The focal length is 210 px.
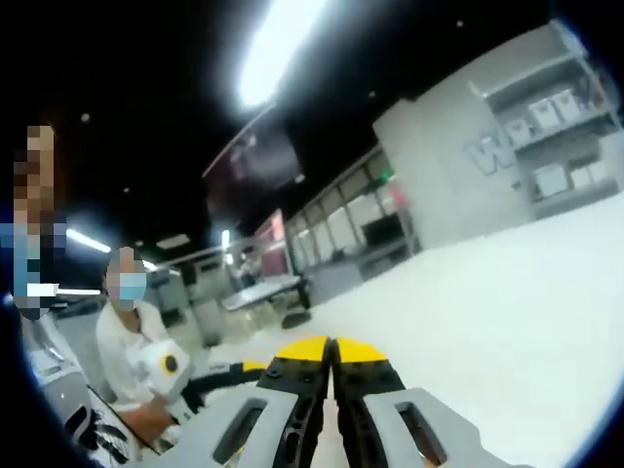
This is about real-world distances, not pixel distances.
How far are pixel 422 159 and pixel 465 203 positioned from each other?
1016 mm

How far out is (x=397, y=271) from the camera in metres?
0.90

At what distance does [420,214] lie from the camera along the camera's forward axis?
10.574ft

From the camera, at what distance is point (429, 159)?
2842 mm

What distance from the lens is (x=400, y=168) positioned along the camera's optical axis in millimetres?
3345

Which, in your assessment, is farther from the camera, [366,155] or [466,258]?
[366,155]

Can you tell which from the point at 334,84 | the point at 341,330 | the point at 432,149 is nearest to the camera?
the point at 341,330

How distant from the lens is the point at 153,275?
10.125ft

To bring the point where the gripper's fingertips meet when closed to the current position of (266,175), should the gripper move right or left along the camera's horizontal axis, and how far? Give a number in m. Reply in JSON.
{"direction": "left", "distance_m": 0.224}

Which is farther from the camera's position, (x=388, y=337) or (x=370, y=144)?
(x=370, y=144)

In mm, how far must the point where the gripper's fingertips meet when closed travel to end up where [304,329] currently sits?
479

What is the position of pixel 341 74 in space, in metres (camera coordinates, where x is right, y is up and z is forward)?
(0.242, 2.394, 2.212)

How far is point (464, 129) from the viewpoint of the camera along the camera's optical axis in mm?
2186

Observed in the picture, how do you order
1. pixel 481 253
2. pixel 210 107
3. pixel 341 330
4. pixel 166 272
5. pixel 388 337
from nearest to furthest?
pixel 388 337 < pixel 341 330 < pixel 481 253 < pixel 210 107 < pixel 166 272

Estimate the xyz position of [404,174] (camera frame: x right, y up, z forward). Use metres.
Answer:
(1.403, 1.202, 3.310)

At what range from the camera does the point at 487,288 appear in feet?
1.08

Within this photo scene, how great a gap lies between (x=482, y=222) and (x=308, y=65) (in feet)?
10.63

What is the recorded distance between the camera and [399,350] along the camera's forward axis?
0.28 metres

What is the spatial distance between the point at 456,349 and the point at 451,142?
3.29 metres

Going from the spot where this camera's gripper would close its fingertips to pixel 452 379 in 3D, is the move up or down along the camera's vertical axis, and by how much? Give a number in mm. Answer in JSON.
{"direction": "down", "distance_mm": 104}

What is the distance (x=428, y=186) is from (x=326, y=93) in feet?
7.22

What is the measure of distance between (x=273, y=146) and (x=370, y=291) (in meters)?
0.64

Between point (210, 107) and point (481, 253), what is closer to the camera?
point (481, 253)

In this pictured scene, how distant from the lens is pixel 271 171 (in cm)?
69.3

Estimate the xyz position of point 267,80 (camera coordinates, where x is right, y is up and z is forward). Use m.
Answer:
(-0.592, 1.675, 1.581)

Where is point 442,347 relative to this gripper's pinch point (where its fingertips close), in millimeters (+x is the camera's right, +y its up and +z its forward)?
(162, -100, 110)

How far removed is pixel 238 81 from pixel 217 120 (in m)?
0.63
